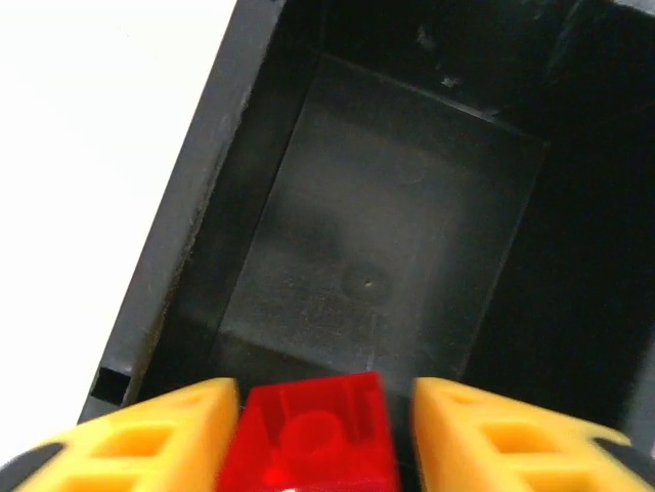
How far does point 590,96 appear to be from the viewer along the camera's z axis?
0.12m

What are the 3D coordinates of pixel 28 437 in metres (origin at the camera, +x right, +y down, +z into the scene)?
(-0.118, 0.076, 0.160)

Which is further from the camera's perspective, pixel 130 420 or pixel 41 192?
pixel 41 192

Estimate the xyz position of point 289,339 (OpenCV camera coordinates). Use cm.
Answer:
(-1.3, 3.7, 16.0)

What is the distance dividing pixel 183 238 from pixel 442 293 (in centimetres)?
11.1

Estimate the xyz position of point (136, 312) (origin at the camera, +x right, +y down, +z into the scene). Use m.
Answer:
(-0.039, 0.014, 0.085)

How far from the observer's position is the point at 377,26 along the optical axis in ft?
0.40

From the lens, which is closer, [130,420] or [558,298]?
[130,420]

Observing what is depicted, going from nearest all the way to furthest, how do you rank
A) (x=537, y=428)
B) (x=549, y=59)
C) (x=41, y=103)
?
(x=537, y=428) < (x=549, y=59) < (x=41, y=103)

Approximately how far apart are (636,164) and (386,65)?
8.5 centimetres

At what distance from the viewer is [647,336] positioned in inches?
3.69

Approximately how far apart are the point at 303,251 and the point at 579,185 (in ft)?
0.33

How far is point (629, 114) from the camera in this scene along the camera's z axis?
0.12 meters

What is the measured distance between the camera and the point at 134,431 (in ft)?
0.23

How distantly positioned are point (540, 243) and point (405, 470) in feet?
0.34

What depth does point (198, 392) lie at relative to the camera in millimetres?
82

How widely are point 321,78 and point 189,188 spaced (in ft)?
0.31

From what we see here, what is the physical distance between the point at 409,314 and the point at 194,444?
4.45 inches

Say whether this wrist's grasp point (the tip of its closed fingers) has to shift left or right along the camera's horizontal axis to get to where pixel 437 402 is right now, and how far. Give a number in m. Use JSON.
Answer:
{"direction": "right", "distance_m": 0.021}

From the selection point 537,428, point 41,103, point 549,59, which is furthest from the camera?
point 41,103

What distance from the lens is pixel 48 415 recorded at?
6.29 inches

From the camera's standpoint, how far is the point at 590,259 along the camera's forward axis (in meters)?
0.12

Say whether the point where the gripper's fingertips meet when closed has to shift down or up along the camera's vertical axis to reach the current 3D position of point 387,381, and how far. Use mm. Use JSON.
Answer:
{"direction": "down", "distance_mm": 19}

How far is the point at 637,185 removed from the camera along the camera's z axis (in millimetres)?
111

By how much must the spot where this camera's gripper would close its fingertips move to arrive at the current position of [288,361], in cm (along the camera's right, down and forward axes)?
(-1.4, 1.0, 6.7)

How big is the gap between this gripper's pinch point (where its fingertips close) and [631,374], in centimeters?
7.4
